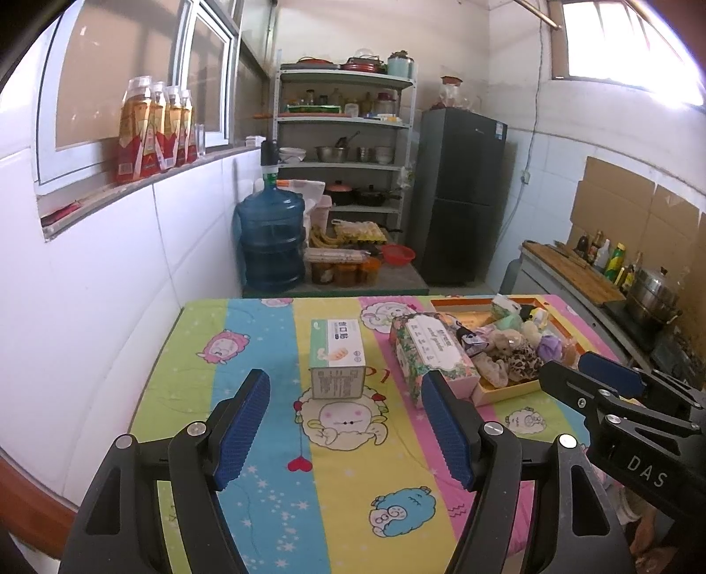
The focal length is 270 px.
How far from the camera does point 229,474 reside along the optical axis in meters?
0.069

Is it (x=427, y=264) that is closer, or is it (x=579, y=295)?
(x=579, y=295)

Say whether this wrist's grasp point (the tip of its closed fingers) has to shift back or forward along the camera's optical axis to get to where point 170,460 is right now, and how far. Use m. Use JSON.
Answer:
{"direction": "back", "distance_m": 0.073}

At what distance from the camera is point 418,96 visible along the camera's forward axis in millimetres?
1813

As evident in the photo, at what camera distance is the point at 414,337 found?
0.372m

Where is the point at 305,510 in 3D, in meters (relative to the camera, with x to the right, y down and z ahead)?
(-0.044, 0.214, 0.218)

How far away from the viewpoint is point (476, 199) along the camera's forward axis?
1.882 meters

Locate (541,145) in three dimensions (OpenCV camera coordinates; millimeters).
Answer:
(1440, -1172, 1398)

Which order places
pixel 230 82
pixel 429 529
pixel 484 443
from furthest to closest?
pixel 230 82 > pixel 429 529 > pixel 484 443

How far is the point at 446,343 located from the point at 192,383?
0.370 m

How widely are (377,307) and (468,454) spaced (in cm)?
45.9

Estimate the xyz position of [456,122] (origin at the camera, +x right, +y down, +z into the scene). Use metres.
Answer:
(0.764, -1.274, 1.507)

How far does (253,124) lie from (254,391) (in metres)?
2.059

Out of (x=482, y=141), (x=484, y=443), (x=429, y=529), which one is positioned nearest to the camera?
(x=484, y=443)

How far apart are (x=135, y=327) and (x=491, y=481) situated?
0.456 metres

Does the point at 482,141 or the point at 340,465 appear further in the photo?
the point at 482,141

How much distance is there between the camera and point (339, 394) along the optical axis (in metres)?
0.336

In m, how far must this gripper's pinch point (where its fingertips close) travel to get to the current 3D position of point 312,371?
0.191

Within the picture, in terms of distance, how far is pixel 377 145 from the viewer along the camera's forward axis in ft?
6.686

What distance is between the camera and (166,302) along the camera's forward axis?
0.435 meters

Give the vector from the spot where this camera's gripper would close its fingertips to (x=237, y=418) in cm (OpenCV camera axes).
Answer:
(-3.8, 0.6, -4.8)

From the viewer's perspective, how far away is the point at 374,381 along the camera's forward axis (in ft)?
1.224

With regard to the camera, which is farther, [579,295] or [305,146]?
[305,146]

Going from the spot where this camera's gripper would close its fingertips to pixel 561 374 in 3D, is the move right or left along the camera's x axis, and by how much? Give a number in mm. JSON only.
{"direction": "right", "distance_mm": 115}

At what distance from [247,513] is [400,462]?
0.593 ft

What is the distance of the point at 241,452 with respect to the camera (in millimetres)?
82

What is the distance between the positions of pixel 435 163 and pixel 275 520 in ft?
6.933
